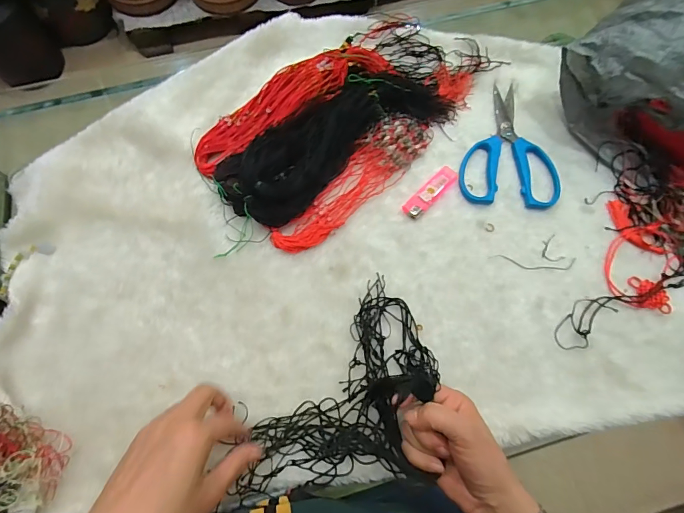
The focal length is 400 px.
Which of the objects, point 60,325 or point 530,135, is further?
point 530,135

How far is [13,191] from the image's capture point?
45.1cm

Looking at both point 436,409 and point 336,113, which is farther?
point 336,113

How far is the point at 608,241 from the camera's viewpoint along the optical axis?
471mm

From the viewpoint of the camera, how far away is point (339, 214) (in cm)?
46.7

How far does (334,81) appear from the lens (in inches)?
18.88

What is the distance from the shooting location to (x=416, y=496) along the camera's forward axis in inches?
15.87

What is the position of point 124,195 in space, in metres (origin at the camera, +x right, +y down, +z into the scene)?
(-0.259, -0.073, 0.462)

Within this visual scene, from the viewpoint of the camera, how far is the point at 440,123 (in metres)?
0.509

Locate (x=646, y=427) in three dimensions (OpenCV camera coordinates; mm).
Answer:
(953, 536, 1289)

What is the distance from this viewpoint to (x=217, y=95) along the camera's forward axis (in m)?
0.502

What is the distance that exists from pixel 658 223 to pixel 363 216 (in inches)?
13.36

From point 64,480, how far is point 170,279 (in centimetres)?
21.2

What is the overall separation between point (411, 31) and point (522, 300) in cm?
38.0

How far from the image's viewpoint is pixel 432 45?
533 mm

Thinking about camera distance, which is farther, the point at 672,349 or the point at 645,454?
the point at 645,454

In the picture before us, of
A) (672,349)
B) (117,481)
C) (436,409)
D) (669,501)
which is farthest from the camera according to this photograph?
(669,501)

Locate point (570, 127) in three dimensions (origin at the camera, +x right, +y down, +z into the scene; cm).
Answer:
(28.6, -16.3, 51.0)

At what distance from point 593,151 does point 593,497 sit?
1.188 metres

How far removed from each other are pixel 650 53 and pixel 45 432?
69.8cm

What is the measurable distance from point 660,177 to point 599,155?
0.252 ft

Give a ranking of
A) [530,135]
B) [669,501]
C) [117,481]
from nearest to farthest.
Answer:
1. [117,481]
2. [530,135]
3. [669,501]

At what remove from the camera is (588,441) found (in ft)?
4.072
